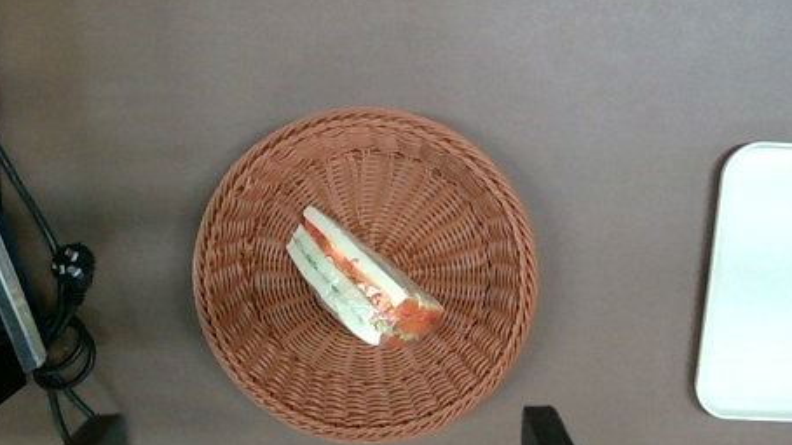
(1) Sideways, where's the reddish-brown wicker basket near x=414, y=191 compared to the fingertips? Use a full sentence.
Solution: Laterally, the reddish-brown wicker basket lies away from the gripper tips by 1.6 cm to the right.
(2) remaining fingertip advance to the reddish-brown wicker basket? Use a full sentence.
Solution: The approach-axis offset between the TCP and the reddish-brown wicker basket is 44.2 cm.
